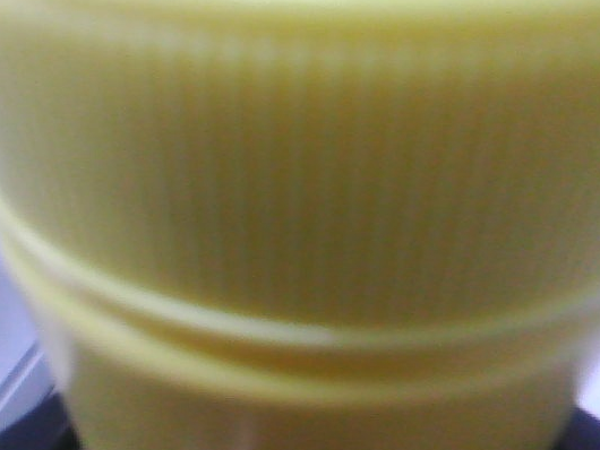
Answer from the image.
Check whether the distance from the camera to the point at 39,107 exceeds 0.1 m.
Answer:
no
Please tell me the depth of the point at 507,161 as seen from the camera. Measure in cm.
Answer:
Estimated at 7.3 cm.
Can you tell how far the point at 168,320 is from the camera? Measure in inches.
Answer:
Roughly 2.9 in from the viewpoint.
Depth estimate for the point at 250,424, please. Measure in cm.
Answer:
6.1 cm.
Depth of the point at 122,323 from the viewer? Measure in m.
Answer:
0.073 m from the camera.
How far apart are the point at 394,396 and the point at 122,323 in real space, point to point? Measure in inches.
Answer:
It comes to 1.9 in.
